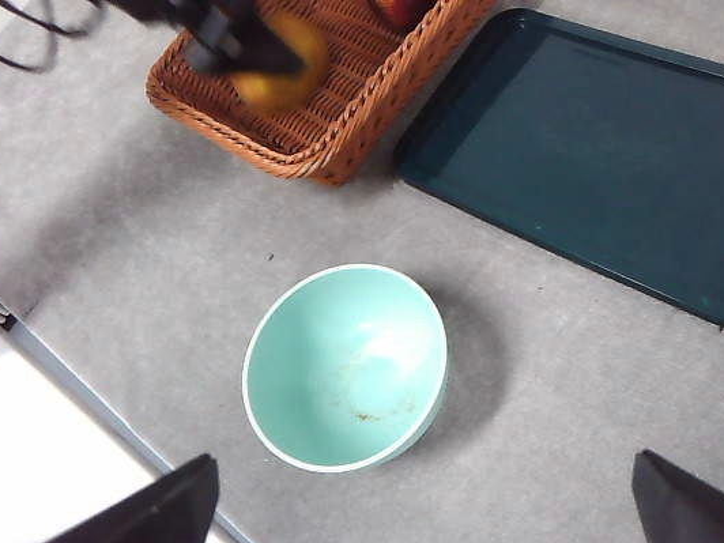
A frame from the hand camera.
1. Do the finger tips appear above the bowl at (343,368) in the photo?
No.
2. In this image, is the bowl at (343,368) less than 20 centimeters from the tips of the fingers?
No.
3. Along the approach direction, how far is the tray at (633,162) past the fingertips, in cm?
29.9 centimeters.
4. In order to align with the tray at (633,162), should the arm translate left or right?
Right.
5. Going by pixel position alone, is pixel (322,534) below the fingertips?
Yes.
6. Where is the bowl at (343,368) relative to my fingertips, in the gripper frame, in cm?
Left by 5.4 centimeters; down by 9.8 centimeters; forward by 25.6 centimeters.
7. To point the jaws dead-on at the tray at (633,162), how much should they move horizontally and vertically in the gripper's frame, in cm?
Right by 13.2 centimeters; up by 2.7 centimeters.
